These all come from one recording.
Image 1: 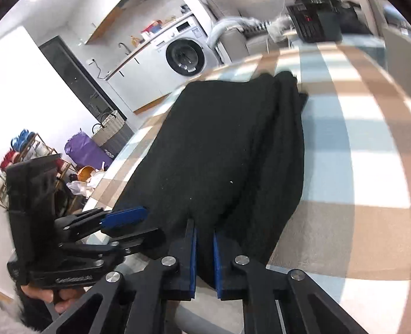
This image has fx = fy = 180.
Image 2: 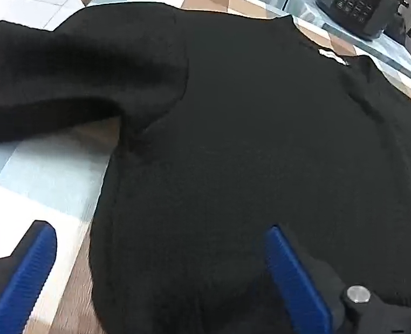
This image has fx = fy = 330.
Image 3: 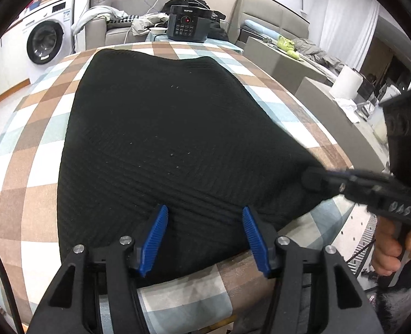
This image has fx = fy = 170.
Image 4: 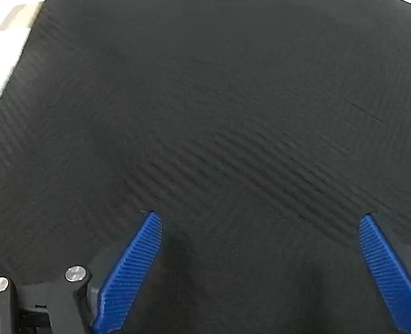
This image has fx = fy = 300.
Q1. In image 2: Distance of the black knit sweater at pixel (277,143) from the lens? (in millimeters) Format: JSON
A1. {"value_mm": 326}

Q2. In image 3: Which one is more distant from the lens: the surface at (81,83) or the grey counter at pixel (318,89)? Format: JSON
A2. {"value": "grey counter at pixel (318,89)"}

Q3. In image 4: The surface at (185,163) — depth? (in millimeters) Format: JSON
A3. {"value_mm": 189}

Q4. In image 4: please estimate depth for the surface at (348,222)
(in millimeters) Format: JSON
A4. {"value_mm": 167}

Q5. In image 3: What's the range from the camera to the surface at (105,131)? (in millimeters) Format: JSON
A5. {"value_mm": 181}

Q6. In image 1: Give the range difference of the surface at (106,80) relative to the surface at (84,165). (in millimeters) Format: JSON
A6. {"value_mm": 1625}

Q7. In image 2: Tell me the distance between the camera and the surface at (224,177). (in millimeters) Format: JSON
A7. {"value_mm": 274}

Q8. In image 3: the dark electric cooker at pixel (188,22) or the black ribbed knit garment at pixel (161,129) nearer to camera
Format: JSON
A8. {"value": "black ribbed knit garment"}

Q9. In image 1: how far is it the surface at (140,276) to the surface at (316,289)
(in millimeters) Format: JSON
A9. {"value_mm": 85}

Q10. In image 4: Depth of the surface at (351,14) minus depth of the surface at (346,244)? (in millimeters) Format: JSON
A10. {"value_mm": 129}

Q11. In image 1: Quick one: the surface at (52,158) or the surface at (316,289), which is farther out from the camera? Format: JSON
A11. {"value": "surface at (52,158)"}

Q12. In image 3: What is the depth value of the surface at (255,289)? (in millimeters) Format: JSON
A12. {"value_mm": 129}

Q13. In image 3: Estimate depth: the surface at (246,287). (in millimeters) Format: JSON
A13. {"value_mm": 130}

